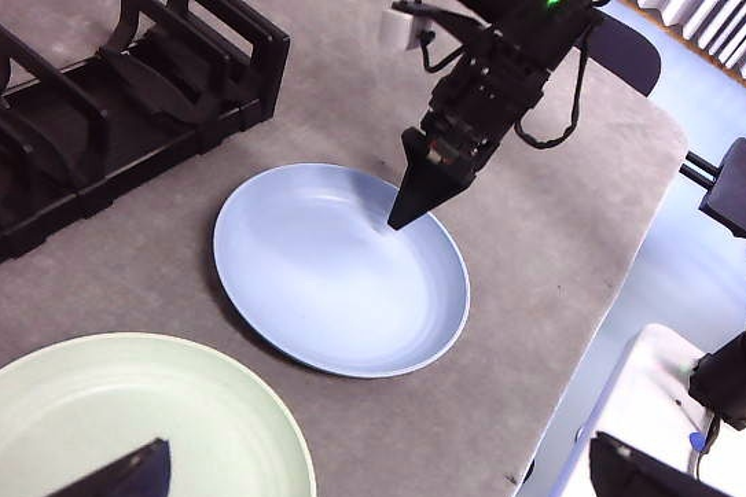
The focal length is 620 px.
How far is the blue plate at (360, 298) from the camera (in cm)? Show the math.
True size: about 20.0 cm
Edge pixels: (235, 192), (445, 349)
Apparent size = sqrt((445 - 235)^2 + (349 - 192)^2) = 262 px
Distance = focal length * true size / apparent size = 620 * 20.0 / 262 = 47.3 cm
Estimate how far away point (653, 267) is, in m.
1.854
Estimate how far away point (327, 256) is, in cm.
49.5
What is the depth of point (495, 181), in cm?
62.3
